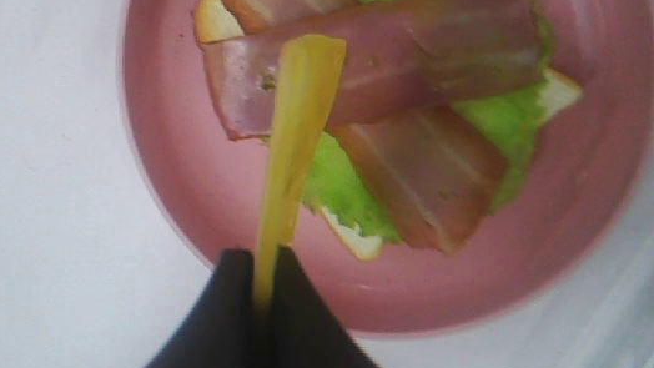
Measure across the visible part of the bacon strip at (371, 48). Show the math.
True size ~ 4.2 cm
Endpoints: (362, 5), (386, 115)
Size in pixels = sqrt((386 - 362)**2 + (115 - 5)**2) = 113 px
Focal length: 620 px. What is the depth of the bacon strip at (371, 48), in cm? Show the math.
Depth = focal length * true size / size in pixels = 620 * 4.2 / 113 = 23.0 cm
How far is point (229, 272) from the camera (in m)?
0.10
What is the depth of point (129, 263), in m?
0.30
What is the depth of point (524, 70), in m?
0.23
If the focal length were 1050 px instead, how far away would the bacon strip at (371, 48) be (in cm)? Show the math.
Depth = focal length * true size / size in pixels = 1050 * 4.2 / 113 = 39.0 cm
